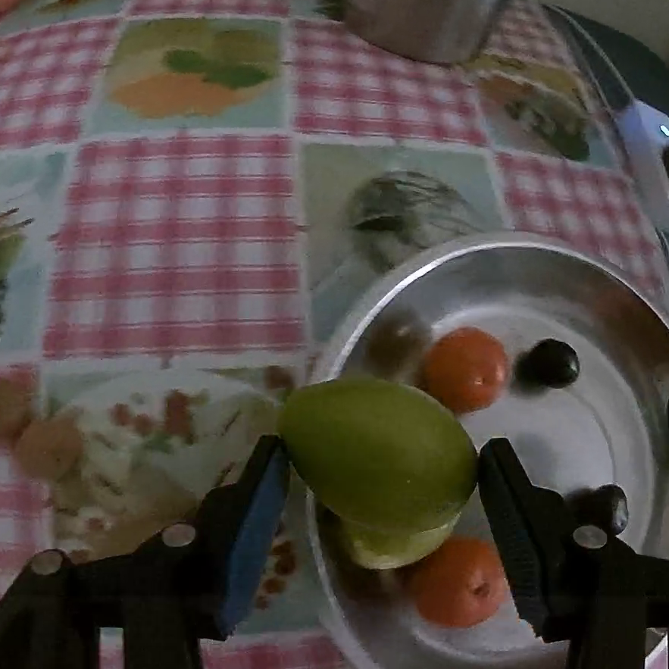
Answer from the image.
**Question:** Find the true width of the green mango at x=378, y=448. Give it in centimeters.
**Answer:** 5.0 cm or so.

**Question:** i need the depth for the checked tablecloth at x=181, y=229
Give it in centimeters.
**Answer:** Around 20.2 cm.

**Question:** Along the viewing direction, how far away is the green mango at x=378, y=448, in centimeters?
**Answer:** 10.2 cm, roughly.

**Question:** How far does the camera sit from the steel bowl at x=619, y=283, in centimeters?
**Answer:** Estimated at 22.3 cm.

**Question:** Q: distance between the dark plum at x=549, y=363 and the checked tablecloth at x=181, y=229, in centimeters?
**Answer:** Straight line: 18.4 cm.

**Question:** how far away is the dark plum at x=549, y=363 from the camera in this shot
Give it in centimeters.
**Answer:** Depth: 20.9 cm.

